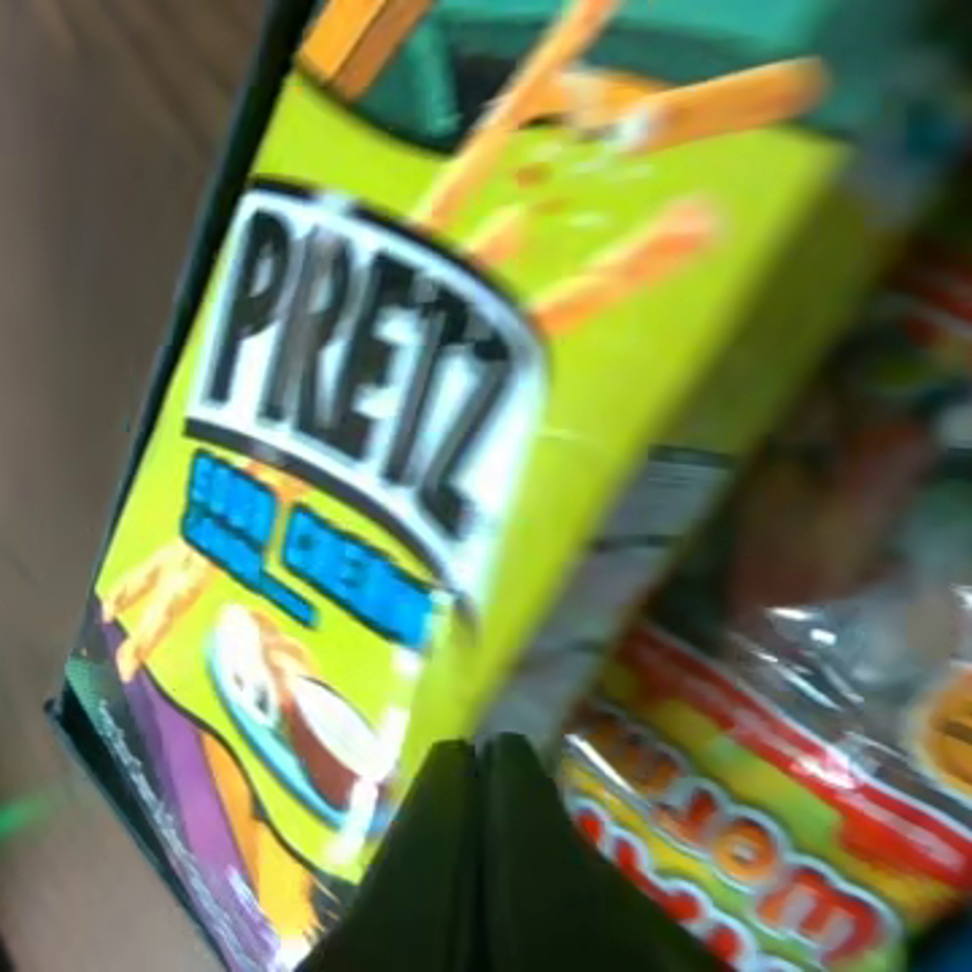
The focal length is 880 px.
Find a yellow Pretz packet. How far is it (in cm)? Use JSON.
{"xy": [525, 309], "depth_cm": 9.4}
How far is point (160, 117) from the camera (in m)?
0.259
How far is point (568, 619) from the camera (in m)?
0.102
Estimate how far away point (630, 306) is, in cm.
8.7
